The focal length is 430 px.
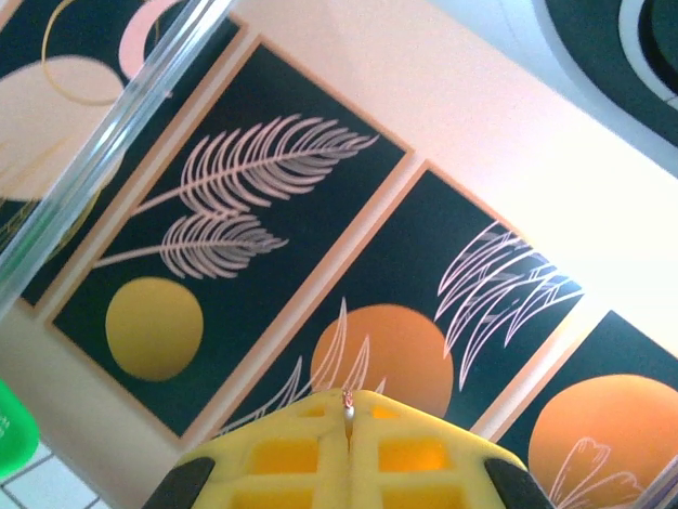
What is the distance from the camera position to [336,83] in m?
0.70

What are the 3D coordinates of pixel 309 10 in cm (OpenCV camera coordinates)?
(-4.9, -40.3, 70.2)

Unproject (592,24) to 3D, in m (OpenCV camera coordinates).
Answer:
(1.238, -1.121, 2.079)

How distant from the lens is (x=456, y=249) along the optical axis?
674 mm

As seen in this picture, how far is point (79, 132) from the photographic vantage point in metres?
0.68

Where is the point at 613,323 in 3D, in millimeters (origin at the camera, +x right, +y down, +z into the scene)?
(417, 104, 646)

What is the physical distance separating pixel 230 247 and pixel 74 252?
286mm

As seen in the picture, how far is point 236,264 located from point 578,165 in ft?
1.84

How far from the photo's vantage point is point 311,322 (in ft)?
2.29

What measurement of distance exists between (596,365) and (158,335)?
2.318 ft

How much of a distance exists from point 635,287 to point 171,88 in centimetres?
81.0

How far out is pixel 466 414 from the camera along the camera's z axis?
2.208 ft

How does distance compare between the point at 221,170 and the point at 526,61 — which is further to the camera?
the point at 526,61

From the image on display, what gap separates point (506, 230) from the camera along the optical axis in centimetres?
66.5

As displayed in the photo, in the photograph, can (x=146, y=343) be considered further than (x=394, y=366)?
Yes

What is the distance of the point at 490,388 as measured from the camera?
2.196 ft

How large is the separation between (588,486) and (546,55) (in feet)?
7.88

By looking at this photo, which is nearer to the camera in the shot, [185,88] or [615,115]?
[185,88]

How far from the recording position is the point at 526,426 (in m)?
0.66

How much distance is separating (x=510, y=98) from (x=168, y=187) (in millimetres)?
576

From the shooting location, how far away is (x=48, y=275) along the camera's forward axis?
0.75 m
